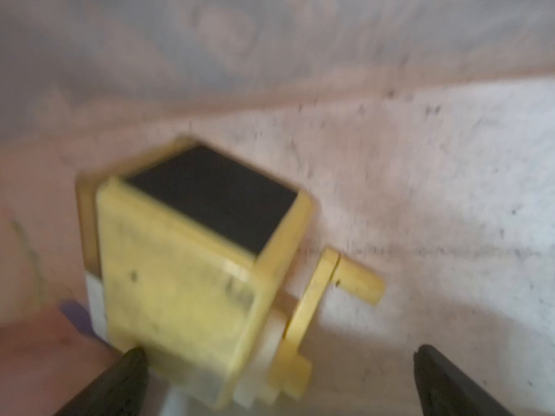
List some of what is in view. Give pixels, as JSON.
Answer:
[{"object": "yellow pencil sharpener", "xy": [190, 266]}]

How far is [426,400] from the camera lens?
0.09 meters

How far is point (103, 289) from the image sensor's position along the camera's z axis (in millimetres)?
96

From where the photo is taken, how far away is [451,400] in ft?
0.25

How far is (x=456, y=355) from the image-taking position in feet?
0.38

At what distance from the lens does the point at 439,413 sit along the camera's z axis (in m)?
0.08
